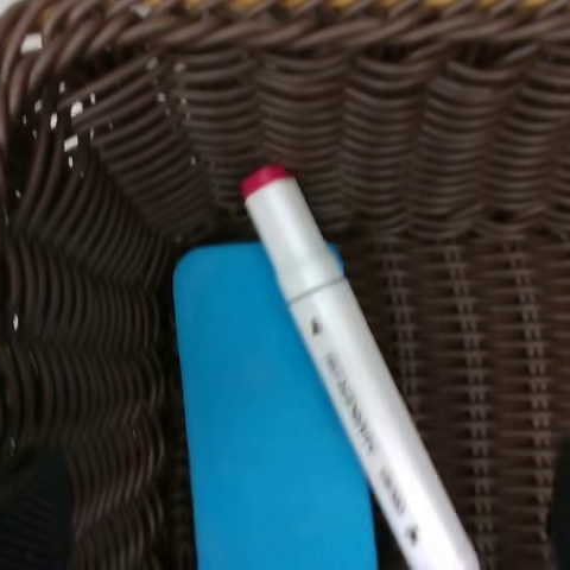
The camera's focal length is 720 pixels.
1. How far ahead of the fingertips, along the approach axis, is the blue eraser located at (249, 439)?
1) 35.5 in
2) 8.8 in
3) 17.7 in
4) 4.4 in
4)
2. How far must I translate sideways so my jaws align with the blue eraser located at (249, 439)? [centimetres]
Left: 1.7 cm
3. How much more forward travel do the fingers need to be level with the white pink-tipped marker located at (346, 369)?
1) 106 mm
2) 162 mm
1)
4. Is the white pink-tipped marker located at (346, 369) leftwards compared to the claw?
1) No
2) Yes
1)
